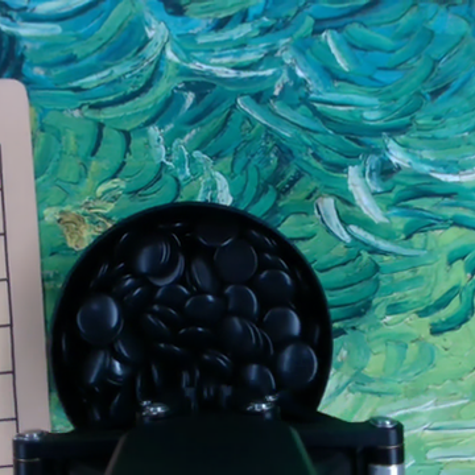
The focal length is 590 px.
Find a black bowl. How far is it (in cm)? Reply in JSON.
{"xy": [164, 330], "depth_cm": 28.3}
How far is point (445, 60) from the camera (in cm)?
33.3
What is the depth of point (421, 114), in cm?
33.3
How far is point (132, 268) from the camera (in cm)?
28.4
